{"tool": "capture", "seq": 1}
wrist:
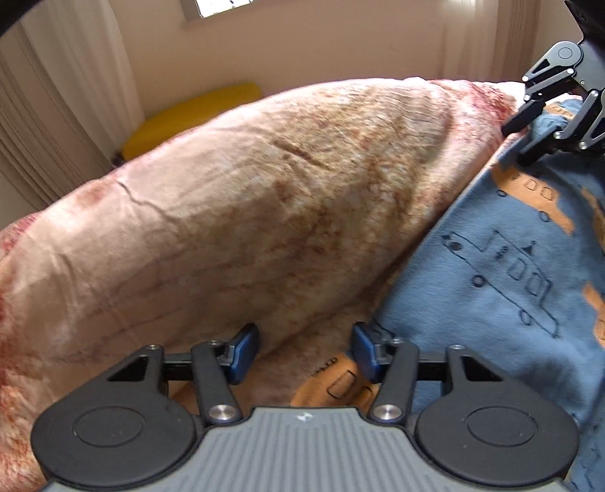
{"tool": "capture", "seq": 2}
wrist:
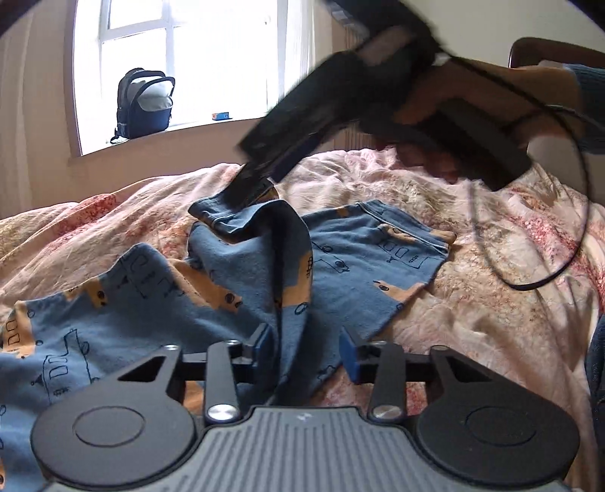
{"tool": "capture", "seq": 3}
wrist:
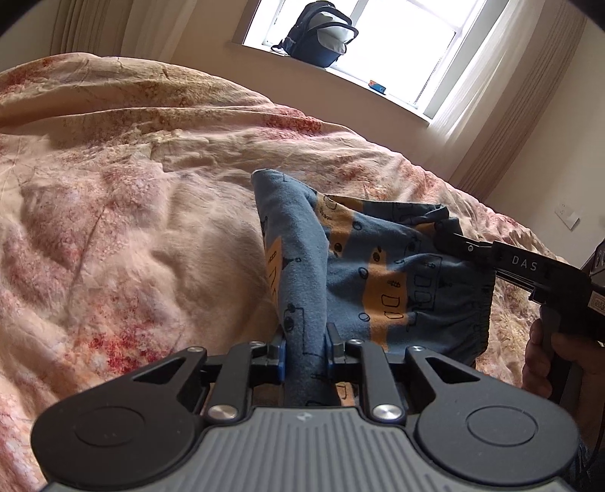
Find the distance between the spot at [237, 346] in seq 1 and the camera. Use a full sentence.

The spot at [237, 346] in seq 1 is at a depth of 0.107 meters.

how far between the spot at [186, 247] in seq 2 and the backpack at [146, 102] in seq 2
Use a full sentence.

The vector from the spot at [186, 247] in seq 2 to the backpack at [146, 102] in seq 2 has a length of 1.507 meters.

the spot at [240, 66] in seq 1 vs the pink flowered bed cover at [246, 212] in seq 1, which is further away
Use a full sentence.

Between the pink flowered bed cover at [246, 212] in seq 1 and the spot at [240, 66] in seq 1, the one that lies farther from the camera is the spot at [240, 66] in seq 1.

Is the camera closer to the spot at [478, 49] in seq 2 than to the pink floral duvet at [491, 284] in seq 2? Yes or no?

No.

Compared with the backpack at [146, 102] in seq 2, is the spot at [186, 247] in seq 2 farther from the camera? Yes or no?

No.

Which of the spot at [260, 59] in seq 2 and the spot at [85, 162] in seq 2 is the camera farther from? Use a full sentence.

Of the two, the spot at [260, 59] in seq 2 and the spot at [85, 162] in seq 2, the farther is the spot at [260, 59] in seq 2.

